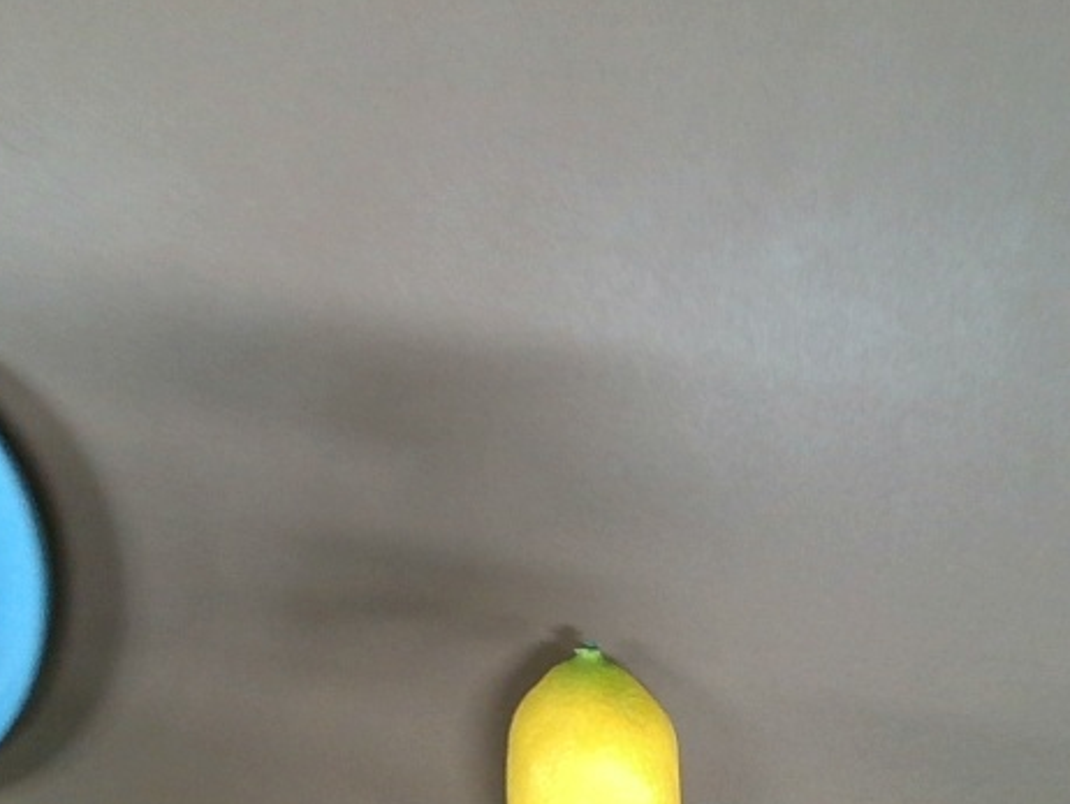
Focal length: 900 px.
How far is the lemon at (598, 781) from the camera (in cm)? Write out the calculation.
Actual span ~ 5.4 cm
Edge pixels: (508, 781), (677, 781)
Span in the image = 677 - 508 = 169 px
Distance = focal length * actual span / span in the image = 900 * 5.4 / 169 = 28.8 cm
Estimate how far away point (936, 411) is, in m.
0.306
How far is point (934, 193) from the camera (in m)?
0.296
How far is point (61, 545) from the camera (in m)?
0.352
